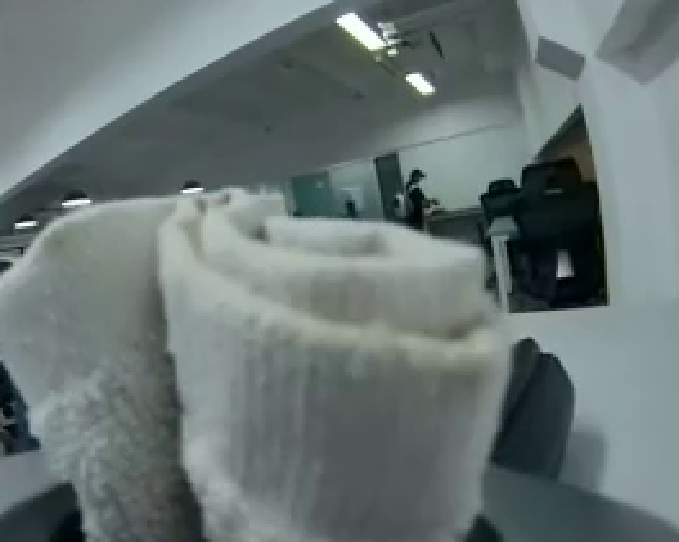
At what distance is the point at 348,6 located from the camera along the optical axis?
177.9 centimetres

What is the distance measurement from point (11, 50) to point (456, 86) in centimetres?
600.9

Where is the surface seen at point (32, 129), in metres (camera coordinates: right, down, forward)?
(-3.276, -1.500, 3.150)

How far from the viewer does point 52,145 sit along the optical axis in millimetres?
2974

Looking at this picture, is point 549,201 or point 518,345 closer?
point 518,345

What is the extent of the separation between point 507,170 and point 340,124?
8.641 ft

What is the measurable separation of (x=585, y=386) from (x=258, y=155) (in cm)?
581.2

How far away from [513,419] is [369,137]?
605.1cm

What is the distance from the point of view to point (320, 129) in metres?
5.87

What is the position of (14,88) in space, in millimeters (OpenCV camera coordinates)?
(-3781, -2136, 3221)

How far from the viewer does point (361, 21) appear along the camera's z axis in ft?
10.63

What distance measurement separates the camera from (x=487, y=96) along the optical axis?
5.42 meters

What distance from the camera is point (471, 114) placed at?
18.222 ft

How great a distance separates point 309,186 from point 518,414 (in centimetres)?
583.5

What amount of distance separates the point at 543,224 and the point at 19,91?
523.9cm

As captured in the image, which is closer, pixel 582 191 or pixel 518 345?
pixel 518 345

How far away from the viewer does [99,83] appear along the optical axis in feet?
8.36

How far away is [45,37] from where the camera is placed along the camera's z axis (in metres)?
2.79

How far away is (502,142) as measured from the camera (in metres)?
5.52

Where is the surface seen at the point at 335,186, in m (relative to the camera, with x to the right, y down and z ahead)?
(-0.038, -1.313, 5.957)
